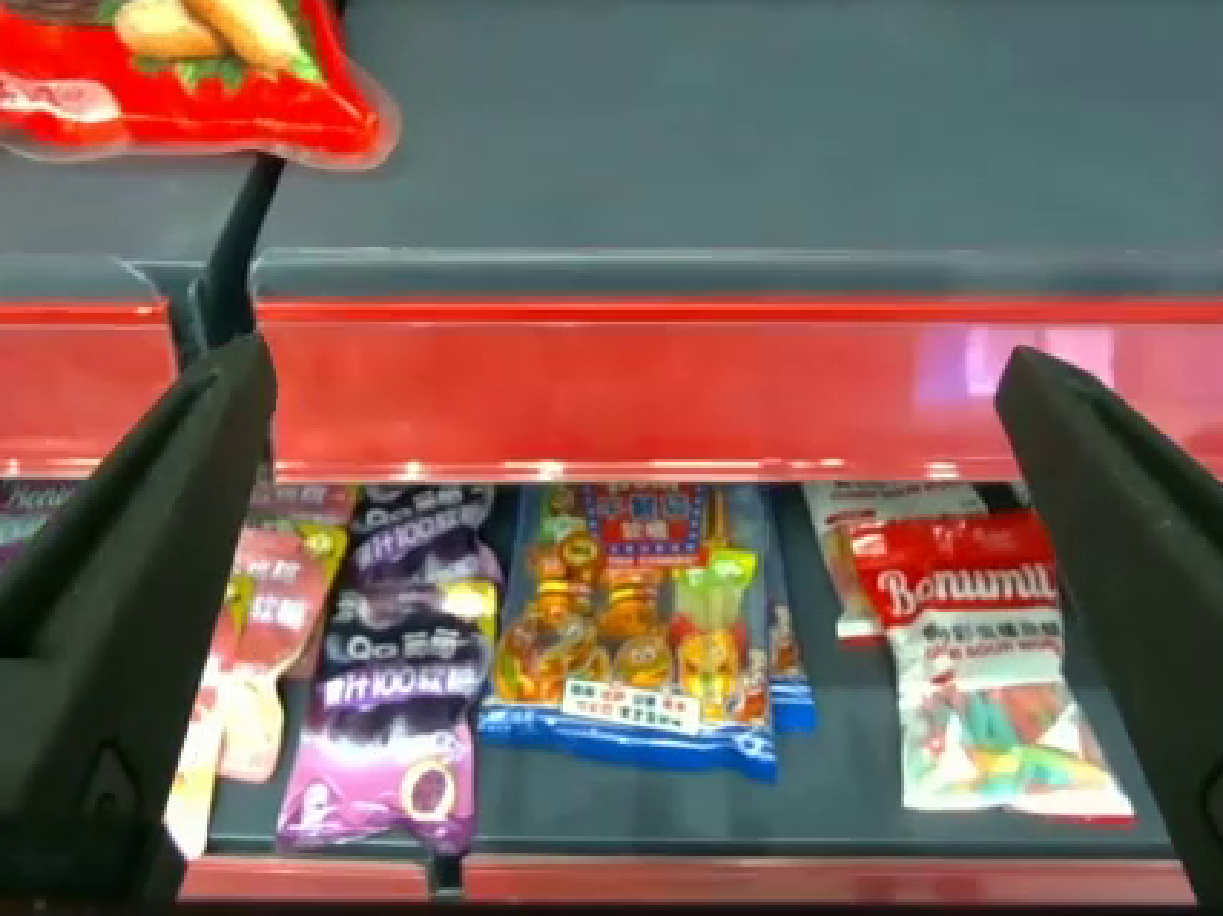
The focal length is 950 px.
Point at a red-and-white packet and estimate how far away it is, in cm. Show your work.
Position in the image: (960, 572)
Opposite edges: (957, 517), (1019, 809)
Size in pixels = sqrt((1019 - 957)^2 + (809 - 517)^2) = 299 px
Physical size ≈ 14.3 cm
Distance from the camera = focal length * physical size / size in pixels = 950 * 14.3 / 299 = 45.4 cm
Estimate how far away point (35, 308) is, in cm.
18.0
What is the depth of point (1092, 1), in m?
0.242
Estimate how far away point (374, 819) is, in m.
0.431
